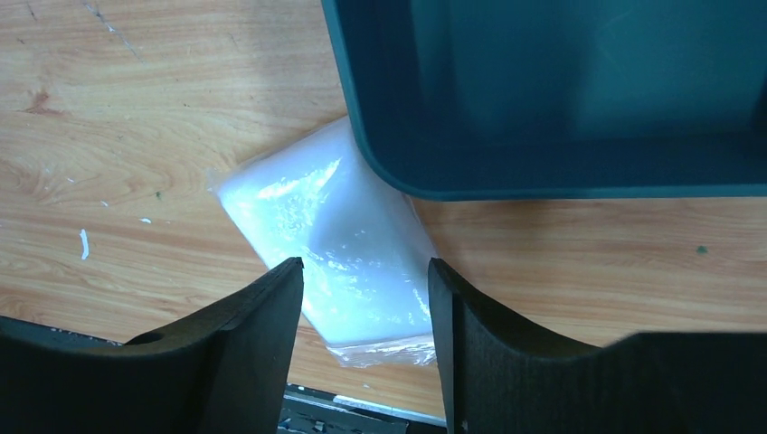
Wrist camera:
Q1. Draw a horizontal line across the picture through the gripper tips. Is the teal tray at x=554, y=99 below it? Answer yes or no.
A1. no

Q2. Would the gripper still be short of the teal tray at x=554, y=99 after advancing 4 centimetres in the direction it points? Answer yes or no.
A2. no

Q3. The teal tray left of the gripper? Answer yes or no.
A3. no

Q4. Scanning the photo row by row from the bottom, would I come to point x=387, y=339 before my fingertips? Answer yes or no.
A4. yes

